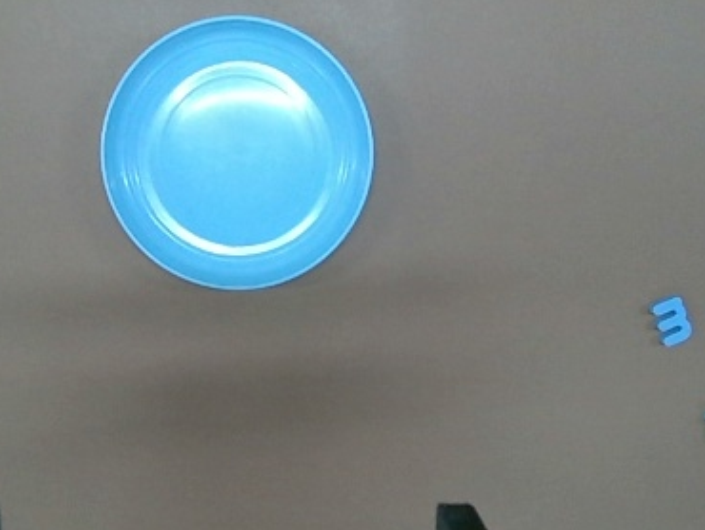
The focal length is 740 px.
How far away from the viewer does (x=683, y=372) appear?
628 millimetres

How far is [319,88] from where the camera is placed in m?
0.540

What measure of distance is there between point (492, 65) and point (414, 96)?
0.205ft

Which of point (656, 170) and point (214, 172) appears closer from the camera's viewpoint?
point (214, 172)

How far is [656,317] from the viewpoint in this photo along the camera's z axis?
0.616 metres

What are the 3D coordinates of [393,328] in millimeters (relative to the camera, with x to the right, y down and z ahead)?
(30, 50, 589)

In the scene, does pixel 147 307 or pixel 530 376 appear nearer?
pixel 147 307

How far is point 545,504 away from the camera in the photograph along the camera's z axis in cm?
63.3

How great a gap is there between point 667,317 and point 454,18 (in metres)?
0.288

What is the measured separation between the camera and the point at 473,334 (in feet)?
1.965

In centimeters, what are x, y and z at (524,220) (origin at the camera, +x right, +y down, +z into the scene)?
(13.1, -3.5, 58.8)

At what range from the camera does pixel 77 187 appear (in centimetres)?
53.8

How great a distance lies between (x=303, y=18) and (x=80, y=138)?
189mm

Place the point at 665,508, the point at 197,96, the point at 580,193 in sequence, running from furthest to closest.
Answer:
the point at 665,508
the point at 580,193
the point at 197,96

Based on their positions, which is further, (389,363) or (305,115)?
(389,363)

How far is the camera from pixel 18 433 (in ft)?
1.850

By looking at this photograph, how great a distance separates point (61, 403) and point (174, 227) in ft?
0.552

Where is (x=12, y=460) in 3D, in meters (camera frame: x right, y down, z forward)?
(-0.272, 0.157, 0.567)

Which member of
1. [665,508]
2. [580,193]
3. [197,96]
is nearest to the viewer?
[197,96]

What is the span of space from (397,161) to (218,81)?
0.147 m

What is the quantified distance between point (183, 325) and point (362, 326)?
0.459 ft

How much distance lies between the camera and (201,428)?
1.910 ft

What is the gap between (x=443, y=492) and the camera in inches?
24.34
